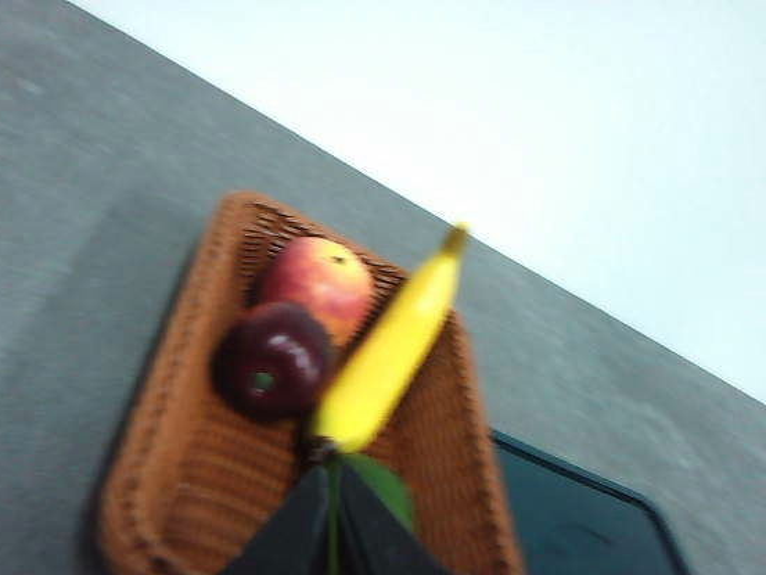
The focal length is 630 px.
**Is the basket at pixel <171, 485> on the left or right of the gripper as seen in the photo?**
left

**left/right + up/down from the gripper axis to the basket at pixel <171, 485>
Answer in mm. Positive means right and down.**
(-73, 91)

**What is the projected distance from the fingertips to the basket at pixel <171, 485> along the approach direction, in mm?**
134

